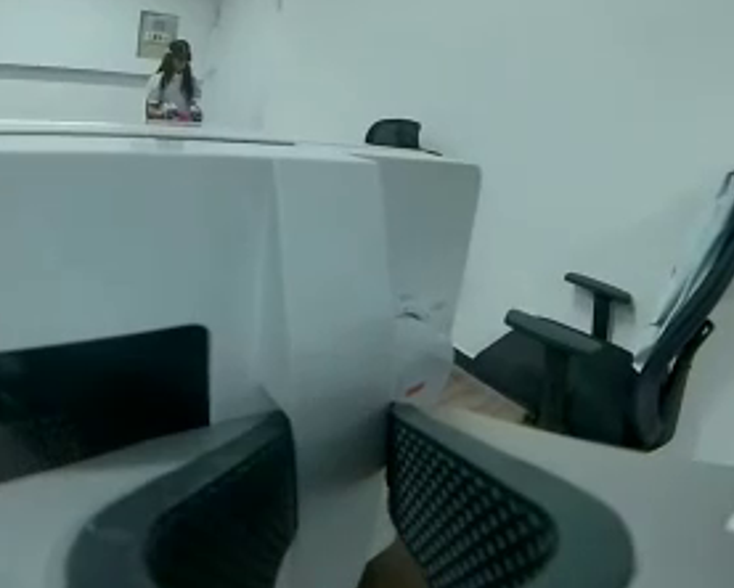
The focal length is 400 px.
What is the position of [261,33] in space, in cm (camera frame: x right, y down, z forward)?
(-94.5, -237.7, 308.1)

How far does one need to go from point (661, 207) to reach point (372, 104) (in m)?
1.614

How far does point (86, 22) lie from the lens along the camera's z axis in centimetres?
308.0

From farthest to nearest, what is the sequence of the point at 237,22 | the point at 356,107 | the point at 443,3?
1. the point at 237,22
2. the point at 356,107
3. the point at 443,3

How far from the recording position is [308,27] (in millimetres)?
2534

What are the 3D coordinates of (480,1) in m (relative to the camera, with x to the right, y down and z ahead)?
(0.563, -1.324, 1.526)

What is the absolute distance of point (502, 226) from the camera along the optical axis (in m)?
1.706

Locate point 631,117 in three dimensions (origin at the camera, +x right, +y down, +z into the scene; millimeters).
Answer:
(954, -583, 1208)

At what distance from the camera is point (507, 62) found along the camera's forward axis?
1.514 meters

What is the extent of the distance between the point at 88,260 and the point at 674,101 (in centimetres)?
161.8

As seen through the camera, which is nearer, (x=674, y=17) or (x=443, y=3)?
(x=674, y=17)

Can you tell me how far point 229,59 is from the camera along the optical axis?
11.920ft

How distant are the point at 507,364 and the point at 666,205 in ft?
2.540

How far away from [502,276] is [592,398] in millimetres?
839

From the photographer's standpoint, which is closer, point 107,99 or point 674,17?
point 674,17

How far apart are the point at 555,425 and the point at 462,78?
1517 millimetres

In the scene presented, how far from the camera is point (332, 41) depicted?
7.729 feet

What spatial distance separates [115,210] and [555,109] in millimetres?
1717

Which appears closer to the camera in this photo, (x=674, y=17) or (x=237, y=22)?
(x=674, y=17)

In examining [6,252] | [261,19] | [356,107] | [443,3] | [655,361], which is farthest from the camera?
[261,19]

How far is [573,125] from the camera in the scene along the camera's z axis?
54.15 inches

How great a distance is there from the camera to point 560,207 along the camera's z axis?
1.490 m

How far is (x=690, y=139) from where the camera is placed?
108.1 cm
